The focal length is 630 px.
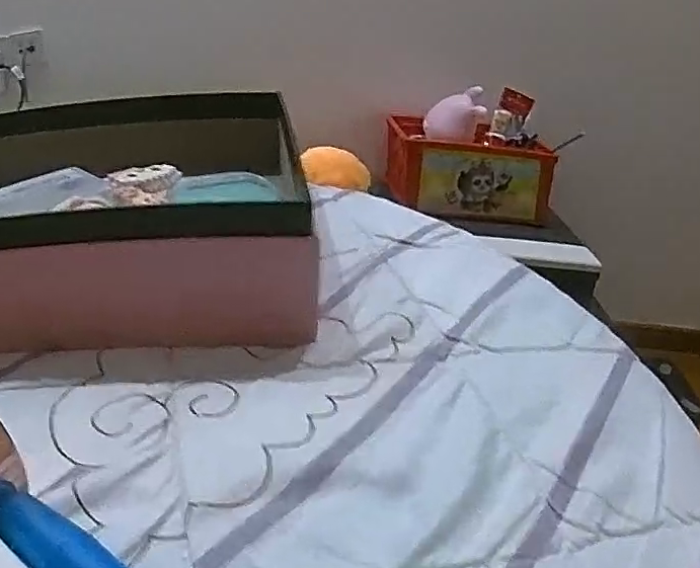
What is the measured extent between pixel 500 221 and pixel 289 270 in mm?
1083

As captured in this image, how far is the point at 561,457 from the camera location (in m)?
0.193

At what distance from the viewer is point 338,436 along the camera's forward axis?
0.193 metres

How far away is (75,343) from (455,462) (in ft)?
0.491

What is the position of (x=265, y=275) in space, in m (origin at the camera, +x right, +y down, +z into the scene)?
(-0.030, -0.003, 0.227)

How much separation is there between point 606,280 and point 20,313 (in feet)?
5.249

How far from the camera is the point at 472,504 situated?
0.171 metres

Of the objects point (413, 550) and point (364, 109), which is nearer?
point (413, 550)

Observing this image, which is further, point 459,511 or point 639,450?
point 639,450

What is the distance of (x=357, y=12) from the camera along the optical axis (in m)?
1.245

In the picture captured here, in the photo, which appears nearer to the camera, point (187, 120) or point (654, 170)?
point (187, 120)

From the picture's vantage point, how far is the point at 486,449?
194 millimetres

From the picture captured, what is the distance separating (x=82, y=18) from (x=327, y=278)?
1.172 meters

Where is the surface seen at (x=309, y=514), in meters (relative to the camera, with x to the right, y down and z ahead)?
(-0.010, 0.063, 0.163)

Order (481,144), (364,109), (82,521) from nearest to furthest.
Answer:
(82,521), (481,144), (364,109)

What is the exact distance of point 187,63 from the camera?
4.097 feet

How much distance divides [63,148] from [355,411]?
31.4 cm

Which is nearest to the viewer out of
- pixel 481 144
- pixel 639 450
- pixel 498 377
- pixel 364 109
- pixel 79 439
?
pixel 79 439

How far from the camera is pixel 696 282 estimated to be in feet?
5.321

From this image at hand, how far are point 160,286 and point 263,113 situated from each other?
0.230m

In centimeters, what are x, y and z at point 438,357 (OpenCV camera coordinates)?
(3.4, 2.7, 23.8)

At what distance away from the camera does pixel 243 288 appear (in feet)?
0.748

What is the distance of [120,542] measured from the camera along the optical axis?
147 mm
